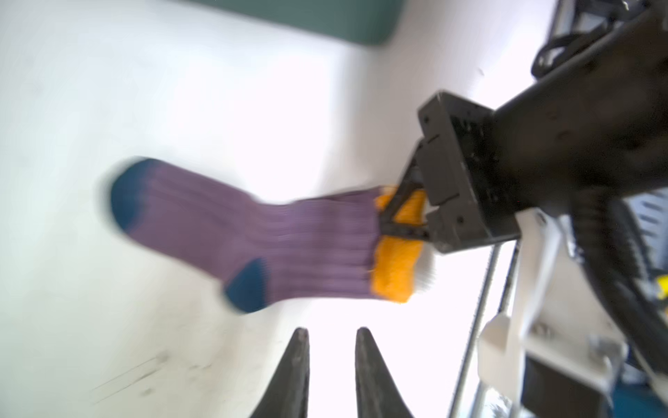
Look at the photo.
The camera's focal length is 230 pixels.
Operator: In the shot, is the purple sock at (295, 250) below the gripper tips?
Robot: No
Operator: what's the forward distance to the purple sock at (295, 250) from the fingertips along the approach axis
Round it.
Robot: ~11 cm
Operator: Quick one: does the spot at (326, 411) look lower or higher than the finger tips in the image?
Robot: Lower
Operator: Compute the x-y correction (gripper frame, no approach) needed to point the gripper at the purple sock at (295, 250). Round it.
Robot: Left 3 cm, down 4 cm
